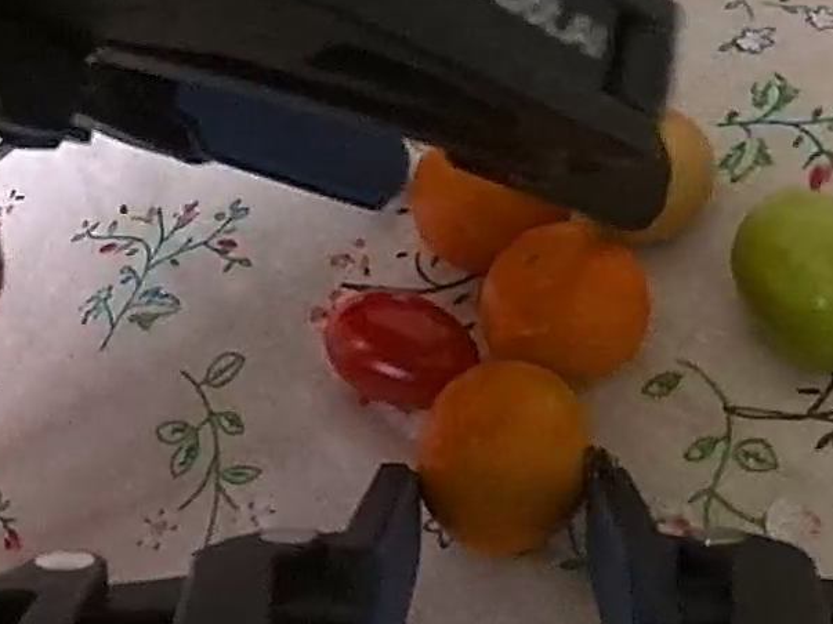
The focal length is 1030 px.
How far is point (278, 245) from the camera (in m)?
0.23
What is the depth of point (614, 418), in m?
0.18
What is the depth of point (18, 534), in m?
0.20
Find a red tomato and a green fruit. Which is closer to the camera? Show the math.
Red tomato: pixel (401, 347), depth ≈ 18.5 cm
Green fruit: pixel (821, 275), depth ≈ 16.3 cm
Comparison: 16.3 < 18.5
Answer: green fruit
